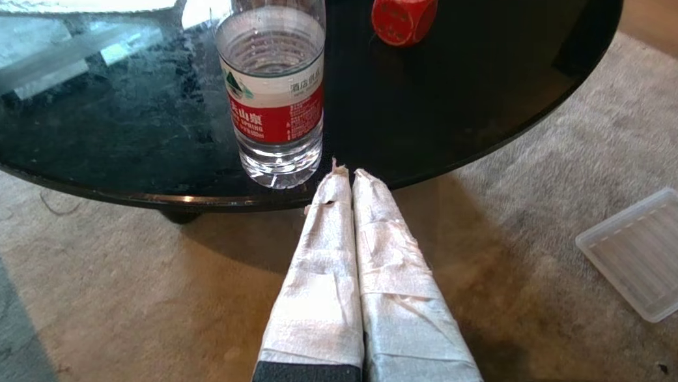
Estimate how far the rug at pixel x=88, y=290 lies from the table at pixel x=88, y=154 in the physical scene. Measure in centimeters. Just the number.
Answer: 49.1
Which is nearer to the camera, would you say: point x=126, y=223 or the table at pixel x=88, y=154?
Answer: table at pixel x=88, y=154
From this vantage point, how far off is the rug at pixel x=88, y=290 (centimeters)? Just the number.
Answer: 72.0
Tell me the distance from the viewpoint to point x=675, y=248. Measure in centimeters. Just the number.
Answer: 84.5
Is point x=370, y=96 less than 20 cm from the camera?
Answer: no
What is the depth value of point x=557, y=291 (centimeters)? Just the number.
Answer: 78.3
